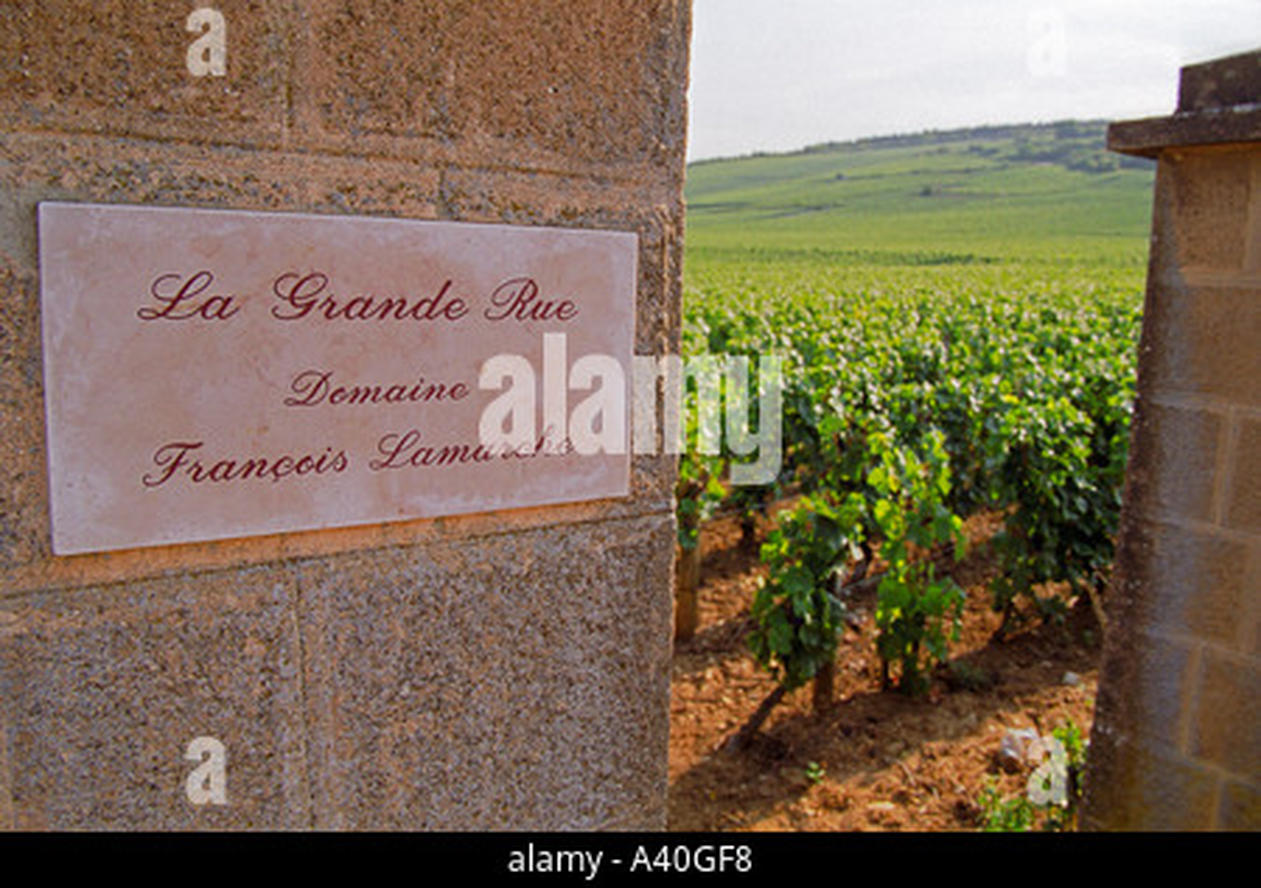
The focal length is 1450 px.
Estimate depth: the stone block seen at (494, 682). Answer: It's 51.6 in away.
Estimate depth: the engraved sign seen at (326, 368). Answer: It's 48.0 in away.
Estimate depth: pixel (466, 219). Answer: It's 49.1 in away.
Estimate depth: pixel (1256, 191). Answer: It's 59.8 in away.
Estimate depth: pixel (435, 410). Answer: It's 49.4 in away.
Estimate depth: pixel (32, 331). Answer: It's 45.0 in away.
